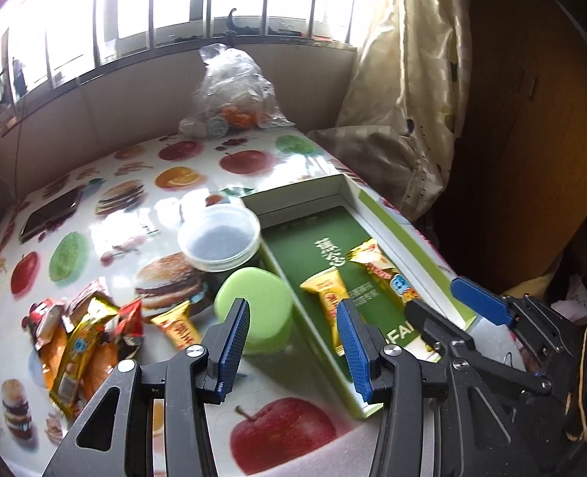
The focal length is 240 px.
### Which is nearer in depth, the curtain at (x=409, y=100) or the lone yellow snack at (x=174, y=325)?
Of the lone yellow snack at (x=174, y=325) and the curtain at (x=409, y=100), the one nearer the lens is the lone yellow snack.

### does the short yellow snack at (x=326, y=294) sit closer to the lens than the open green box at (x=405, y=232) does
yes

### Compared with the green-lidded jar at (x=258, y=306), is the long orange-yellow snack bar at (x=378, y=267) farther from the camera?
yes

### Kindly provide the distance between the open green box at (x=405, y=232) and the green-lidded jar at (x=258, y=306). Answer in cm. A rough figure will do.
The green-lidded jar at (x=258, y=306) lies at a distance from the open green box at (x=405, y=232) of about 18 cm.

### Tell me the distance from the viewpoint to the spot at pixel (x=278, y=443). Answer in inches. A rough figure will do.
Seen from the camera, the spot at pixel (x=278, y=443) lies at a depth of 5 in.

